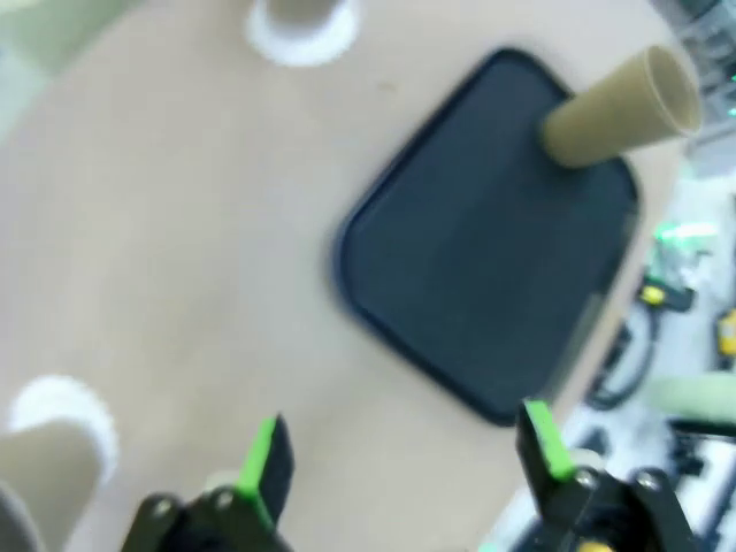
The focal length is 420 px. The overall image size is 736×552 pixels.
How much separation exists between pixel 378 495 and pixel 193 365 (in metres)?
0.188

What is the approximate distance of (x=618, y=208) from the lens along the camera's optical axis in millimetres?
423

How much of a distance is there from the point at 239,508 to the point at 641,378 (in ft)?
2.436

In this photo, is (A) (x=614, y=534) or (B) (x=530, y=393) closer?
(A) (x=614, y=534)

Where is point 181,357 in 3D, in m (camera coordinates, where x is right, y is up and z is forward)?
(-0.140, -0.056, 0.296)

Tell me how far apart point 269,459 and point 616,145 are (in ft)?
1.226

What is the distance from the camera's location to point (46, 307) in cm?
26.6

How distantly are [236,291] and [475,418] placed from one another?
0.770 feet

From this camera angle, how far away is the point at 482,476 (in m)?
0.360

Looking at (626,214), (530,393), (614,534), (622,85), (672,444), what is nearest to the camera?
(614,534)

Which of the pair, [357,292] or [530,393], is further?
[530,393]

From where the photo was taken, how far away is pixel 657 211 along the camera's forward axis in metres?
0.450

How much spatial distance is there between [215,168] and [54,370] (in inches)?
8.26

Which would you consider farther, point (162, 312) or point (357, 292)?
point (357, 292)

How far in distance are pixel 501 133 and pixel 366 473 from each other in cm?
33.7

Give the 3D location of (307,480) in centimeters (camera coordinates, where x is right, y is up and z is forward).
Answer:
(-4.8, -16.0, 31.5)

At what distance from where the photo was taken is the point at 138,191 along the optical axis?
0.962 ft

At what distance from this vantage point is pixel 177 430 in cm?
29.0

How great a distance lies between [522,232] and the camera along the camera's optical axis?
1.256 ft

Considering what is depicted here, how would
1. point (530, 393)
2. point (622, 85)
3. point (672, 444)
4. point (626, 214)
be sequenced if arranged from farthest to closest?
point (672, 444) → point (626, 214) → point (530, 393) → point (622, 85)

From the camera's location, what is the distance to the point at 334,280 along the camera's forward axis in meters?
0.333

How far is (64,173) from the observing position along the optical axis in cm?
27.6

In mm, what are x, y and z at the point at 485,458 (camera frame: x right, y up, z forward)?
(112, -164, 362)
